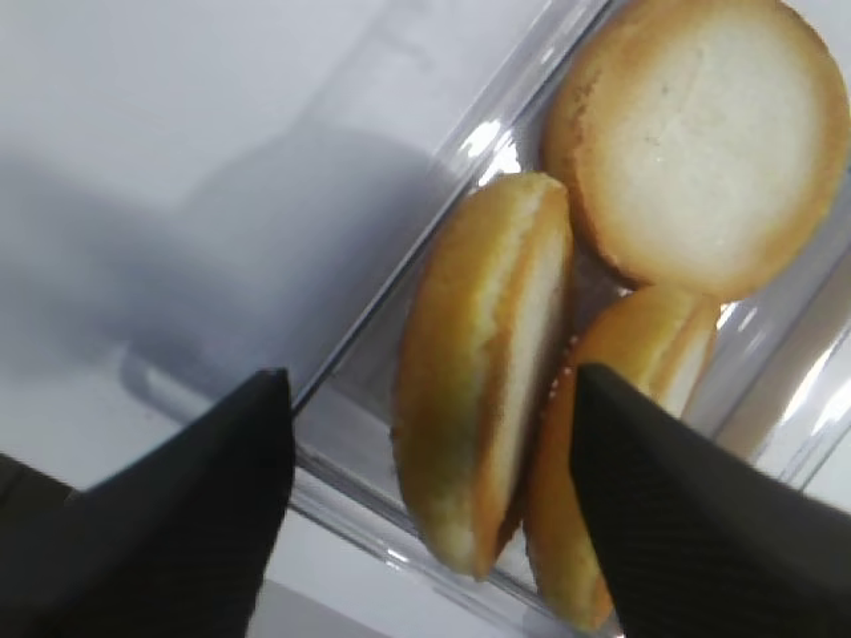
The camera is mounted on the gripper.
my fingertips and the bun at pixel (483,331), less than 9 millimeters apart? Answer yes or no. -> No.
